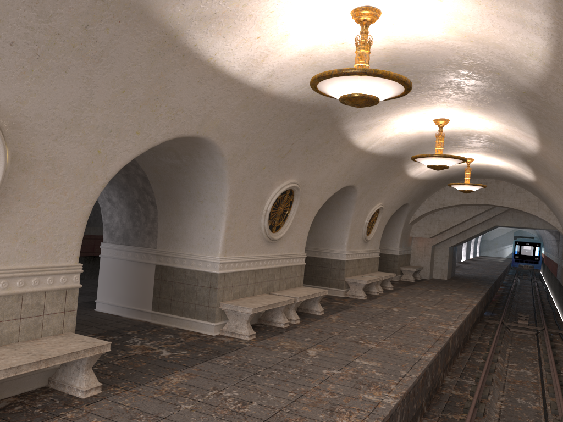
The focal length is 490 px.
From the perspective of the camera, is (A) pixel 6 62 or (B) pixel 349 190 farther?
(B) pixel 349 190

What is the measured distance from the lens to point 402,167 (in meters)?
12.8

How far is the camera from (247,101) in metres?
6.24

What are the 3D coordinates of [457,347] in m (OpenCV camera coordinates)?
(3.61, 2.81, 10.02)

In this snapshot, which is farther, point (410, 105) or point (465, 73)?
point (410, 105)

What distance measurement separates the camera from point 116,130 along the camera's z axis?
509 centimetres

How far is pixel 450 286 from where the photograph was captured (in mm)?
18013

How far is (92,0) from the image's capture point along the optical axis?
3.83 m

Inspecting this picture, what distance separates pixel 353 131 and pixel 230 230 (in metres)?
2.97

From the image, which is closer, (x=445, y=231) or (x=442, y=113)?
(x=442, y=113)

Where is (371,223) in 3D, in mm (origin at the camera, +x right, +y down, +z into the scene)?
(2685, 367, 14475)

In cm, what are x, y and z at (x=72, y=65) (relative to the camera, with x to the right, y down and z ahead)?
(-181, -126, 423)

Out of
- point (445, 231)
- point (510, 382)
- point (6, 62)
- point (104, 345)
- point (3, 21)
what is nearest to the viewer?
point (3, 21)

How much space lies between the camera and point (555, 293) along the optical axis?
80.4 feet

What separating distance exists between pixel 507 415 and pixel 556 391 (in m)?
1.55

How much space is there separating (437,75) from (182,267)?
15.8ft

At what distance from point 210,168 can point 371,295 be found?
805 centimetres

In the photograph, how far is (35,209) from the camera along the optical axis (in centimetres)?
469

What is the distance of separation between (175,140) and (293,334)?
374 cm

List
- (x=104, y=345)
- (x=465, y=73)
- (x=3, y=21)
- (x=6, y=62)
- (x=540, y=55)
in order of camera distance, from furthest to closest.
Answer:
(x=465, y=73) → (x=104, y=345) → (x=540, y=55) → (x=6, y=62) → (x=3, y=21)

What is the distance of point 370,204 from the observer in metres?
13.6

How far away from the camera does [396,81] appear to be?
4.52m

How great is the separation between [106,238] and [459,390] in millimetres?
7097
